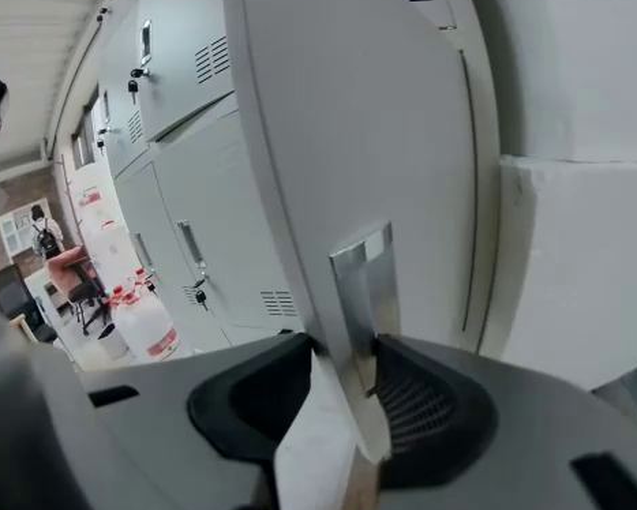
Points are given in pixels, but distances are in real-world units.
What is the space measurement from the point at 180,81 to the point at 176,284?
49.3cm

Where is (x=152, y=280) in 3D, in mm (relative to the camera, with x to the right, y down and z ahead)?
(-542, 90, 586)

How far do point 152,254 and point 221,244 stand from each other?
0.325m

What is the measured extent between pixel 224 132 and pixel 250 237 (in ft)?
0.587

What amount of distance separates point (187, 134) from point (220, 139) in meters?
0.086

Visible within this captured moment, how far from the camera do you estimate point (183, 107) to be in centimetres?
27.8

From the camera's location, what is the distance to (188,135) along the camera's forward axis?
12.08 inches

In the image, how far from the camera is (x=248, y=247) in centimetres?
36.6

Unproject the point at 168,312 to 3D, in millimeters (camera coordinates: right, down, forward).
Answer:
(-524, 208, 641)

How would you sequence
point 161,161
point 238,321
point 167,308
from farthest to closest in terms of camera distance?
point 167,308
point 238,321
point 161,161

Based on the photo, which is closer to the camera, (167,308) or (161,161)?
(161,161)

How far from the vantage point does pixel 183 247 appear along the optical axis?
0.444m

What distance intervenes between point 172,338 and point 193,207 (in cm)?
91.3

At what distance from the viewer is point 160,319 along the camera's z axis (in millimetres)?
912

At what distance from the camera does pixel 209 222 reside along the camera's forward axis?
0.372 metres

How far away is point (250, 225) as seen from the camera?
0.343 m

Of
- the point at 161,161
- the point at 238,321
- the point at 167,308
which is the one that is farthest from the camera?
the point at 167,308

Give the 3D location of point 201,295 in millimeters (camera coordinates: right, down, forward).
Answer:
(-263, 92, 435)

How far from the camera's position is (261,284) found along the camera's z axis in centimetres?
39.7

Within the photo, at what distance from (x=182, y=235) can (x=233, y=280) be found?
0.160m

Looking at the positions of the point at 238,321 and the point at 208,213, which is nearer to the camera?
the point at 208,213

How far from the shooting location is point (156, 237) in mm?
477
